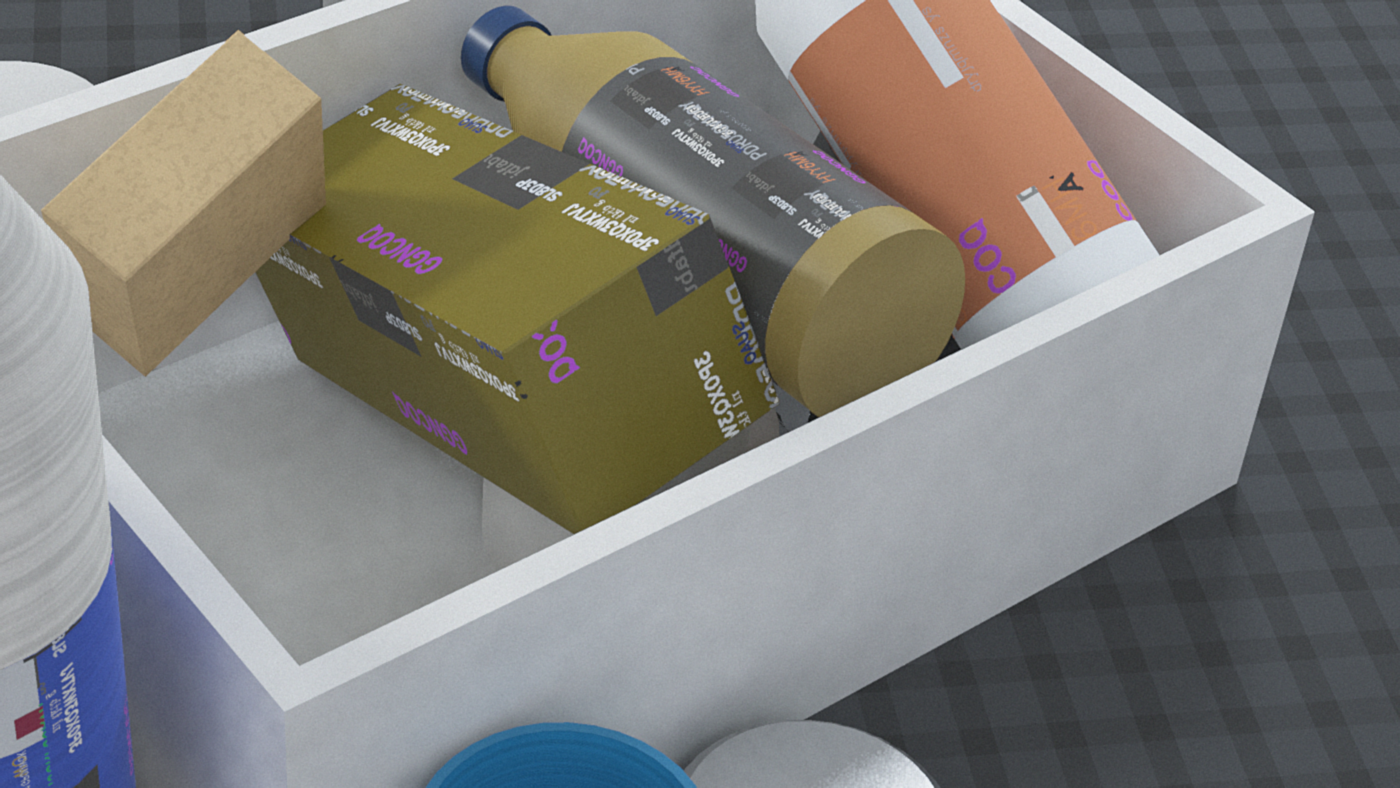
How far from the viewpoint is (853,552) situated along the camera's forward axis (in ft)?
2.660

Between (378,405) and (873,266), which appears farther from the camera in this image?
(378,405)

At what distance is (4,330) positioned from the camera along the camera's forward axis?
0.589 meters

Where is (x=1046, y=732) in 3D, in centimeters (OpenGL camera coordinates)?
(10.9, -10.6, -85.5)

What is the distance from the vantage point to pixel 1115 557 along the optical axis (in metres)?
0.916

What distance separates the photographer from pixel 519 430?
0.781 meters

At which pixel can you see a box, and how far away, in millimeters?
(193, 200), 786 millimeters

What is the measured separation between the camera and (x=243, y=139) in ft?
2.608

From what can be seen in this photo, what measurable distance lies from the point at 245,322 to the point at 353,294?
131 millimetres

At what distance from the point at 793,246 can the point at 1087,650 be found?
0.600ft

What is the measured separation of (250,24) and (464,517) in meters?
0.301

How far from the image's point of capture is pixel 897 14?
0.862 metres

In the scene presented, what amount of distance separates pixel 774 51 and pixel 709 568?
0.207 metres

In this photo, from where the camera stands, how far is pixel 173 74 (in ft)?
2.876

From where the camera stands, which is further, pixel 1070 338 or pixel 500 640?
pixel 1070 338

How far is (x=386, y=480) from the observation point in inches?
35.93

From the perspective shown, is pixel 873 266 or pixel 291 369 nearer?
pixel 873 266

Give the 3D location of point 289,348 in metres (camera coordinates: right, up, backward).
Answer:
(-0.145, 0.016, -0.958)
